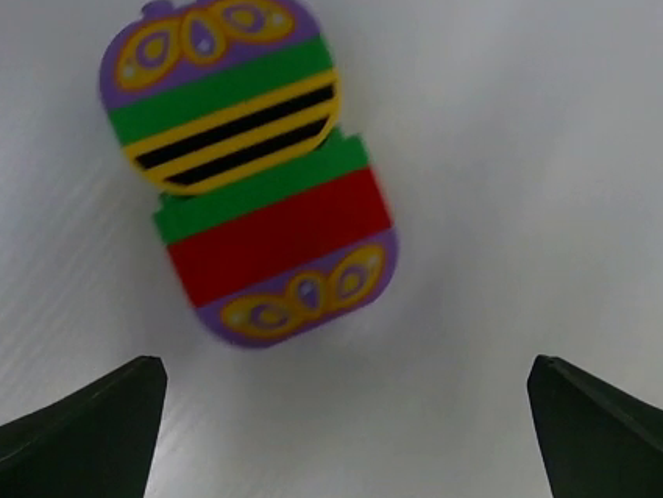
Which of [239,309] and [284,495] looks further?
[284,495]

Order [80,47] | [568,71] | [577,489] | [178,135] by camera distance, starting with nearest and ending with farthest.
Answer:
1. [577,489]
2. [178,135]
3. [80,47]
4. [568,71]

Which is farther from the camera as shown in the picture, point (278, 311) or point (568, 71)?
point (568, 71)

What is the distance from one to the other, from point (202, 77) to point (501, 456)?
168mm

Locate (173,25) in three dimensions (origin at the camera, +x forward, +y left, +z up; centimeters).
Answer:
(16.8, 4.2, 5.9)

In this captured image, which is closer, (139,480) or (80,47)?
(139,480)

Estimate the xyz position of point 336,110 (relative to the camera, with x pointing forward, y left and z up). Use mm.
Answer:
(177, -1, 39)

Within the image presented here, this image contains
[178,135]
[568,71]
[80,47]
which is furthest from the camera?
[568,71]

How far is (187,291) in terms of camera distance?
172mm

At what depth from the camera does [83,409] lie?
0.110 m

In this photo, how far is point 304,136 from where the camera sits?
0.575 ft

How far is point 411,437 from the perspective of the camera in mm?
218

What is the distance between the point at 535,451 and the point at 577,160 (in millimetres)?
111

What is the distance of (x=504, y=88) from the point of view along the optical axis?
218 millimetres

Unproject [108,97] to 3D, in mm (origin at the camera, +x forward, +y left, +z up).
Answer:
(166, 59, 40)

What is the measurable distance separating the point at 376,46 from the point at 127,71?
0.084m

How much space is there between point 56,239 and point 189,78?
69mm

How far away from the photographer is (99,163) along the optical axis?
0.196 m

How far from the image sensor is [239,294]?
17.4cm

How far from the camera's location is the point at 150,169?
168 millimetres

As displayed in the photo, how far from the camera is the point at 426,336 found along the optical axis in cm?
21.7

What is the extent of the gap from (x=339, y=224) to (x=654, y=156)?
0.439 ft

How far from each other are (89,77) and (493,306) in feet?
0.507
